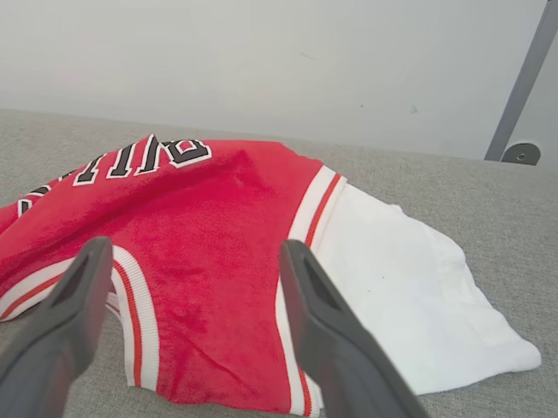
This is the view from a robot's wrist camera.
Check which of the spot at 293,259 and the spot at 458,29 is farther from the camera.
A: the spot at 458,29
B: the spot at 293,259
A
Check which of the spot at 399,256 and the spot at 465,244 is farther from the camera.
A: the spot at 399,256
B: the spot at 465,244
B
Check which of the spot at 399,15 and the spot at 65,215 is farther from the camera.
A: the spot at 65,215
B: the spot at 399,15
B
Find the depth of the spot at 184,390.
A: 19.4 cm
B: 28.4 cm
A
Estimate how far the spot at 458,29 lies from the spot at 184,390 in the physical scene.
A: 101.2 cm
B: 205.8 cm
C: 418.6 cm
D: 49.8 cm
D
